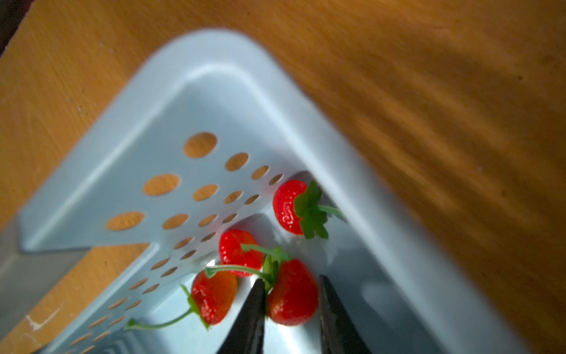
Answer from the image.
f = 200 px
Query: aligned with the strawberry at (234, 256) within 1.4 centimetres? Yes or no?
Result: no
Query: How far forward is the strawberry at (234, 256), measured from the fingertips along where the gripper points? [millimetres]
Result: 8 millimetres.
